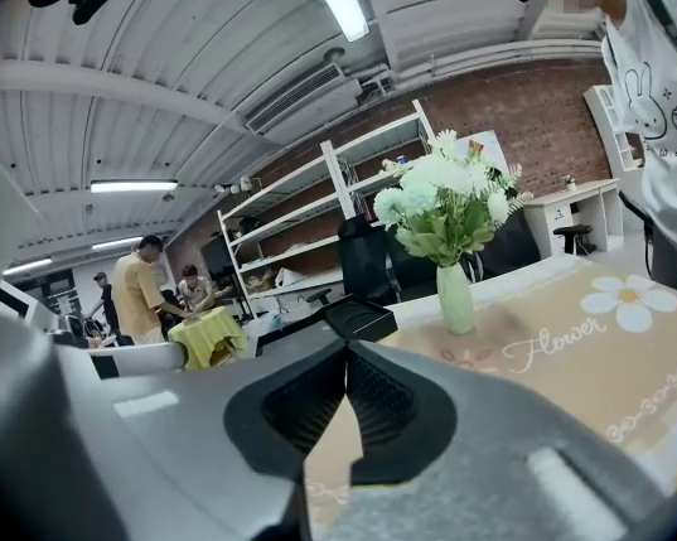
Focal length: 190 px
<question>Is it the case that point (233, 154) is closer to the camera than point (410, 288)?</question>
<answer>no</answer>
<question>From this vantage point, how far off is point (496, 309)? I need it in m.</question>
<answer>0.30</answer>
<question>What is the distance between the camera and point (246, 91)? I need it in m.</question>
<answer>1.43</answer>
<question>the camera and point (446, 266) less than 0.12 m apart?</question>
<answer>no</answer>
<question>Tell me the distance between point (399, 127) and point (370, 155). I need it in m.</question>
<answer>0.63</answer>
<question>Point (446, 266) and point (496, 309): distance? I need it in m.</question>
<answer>0.16</answer>
